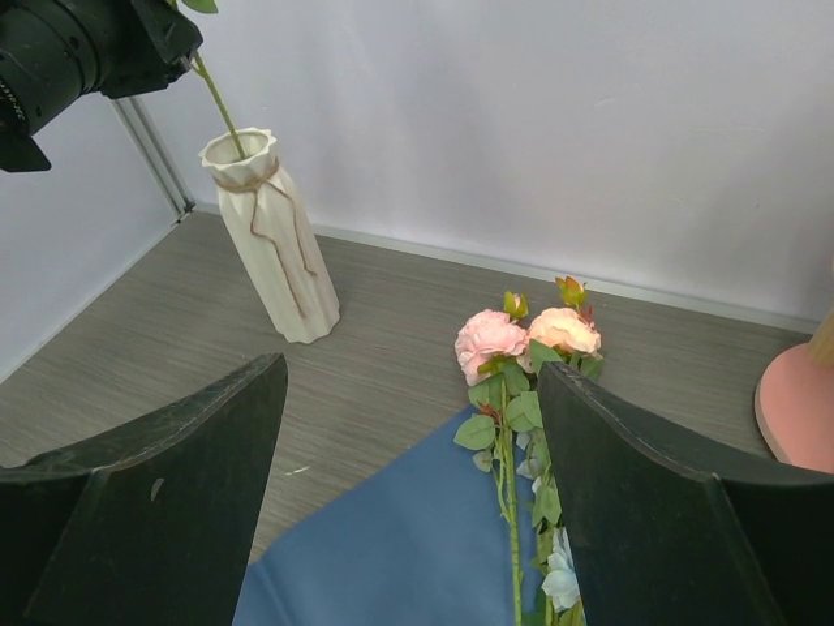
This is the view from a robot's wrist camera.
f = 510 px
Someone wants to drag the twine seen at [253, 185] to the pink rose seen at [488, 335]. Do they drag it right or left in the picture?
right

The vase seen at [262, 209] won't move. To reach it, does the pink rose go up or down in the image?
up

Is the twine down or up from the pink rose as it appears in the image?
up

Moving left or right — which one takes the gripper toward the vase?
left

